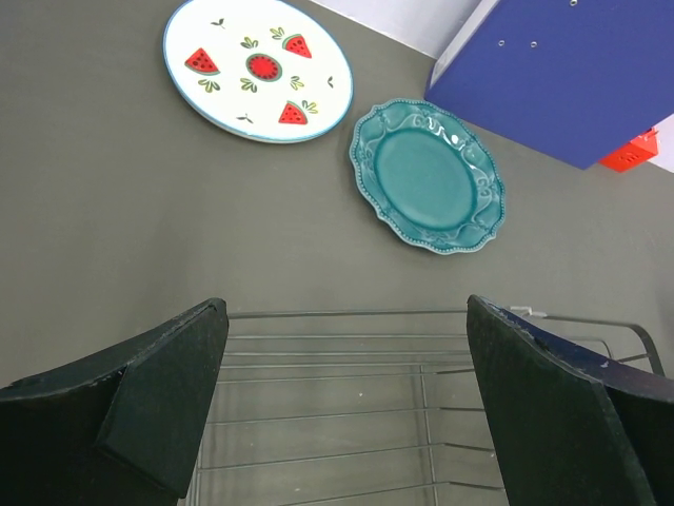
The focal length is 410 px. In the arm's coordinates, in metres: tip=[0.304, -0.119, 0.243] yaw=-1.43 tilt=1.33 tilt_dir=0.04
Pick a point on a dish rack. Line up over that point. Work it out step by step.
Dish rack: at (350, 408)
Spot straight below the gripper: (241, 384)
Gap right in the picture ≈ 0.097 m
Gap up in the picture ≈ -0.016 m
Picture right, in the arm's axes = (cos(yaw), sin(yaw)) = (cos(-1.43), sin(-1.43)) = (0.140, -0.990)
Picture up, in the arm's axes = (-sin(yaw), cos(yaw)) = (0.990, 0.140)
Move = gap right × picture right + gap up × picture up = 0.097 × (0.140, -0.990) + (-0.016) × (0.990, 0.140) = (-0.002, -0.098) m
New position = tip + move = (0.304, -0.119) + (-0.002, -0.098) = (0.302, -0.217) m
Distance to move = √((-0.002)² + (-0.098)²) = 0.098 m
Lined up already (within 0.02 m)? 0.098 ≥ 0.02, so no
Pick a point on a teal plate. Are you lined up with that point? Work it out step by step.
Teal plate: at (429, 179)
Spot straight below the gripper: (241, 384)
Gap right in the picture ≈ 0.191 m
Gap up in the picture ≈ 0.243 m
Picture right, in the arm's axes = (cos(yaw), sin(yaw)) = (cos(-1.43), sin(-1.43)) = (0.140, -0.990)
Picture up, in the arm's axes = (-sin(yaw), cos(yaw)) = (0.990, 0.140)
Move = gap right × picture right + gap up × picture up = 0.191 × (0.140, -0.990) + 0.243 × (0.990, 0.140) = (0.267, -0.155) m
New position = tip + move = (0.304, -0.119) + (0.267, -0.155) = (0.571, -0.274) m
Distance to move = √(0.267² + (-0.155)²) = 0.309 m
Lined up (within 0.02 m)? 0.309 ≥ 0.02, so no
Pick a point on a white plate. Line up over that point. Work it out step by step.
White plate: at (254, 63)
Spot straight below the gripper: (241, 384)
Gap right in the picture ≈ -0.027 m (measured parallel to the ground, though from here the point appears right of the landing spot)
Gap up in the picture ≈ 0.340 m
Picture right, in the arm's axes = (cos(yaw), sin(yaw)) = (cos(-1.43), sin(-1.43)) = (0.140, -0.990)
Picture up, in the arm's axes = (-sin(yaw), cos(yaw)) = (0.990, 0.140)
Move = gap right × picture right + gap up × picture up = -0.027 × (0.140, -0.990) + 0.340 × (0.990, 0.140) = (0.333, 0.074) m
New position = tip + move = (0.304, -0.119) + (0.333, 0.074) = (0.637, -0.045) m
Distance to move = √(0.333² + 0.074²) = 0.341 m
Lined up already (within 0.02 m)? 0.341 ≥ 0.02, so no
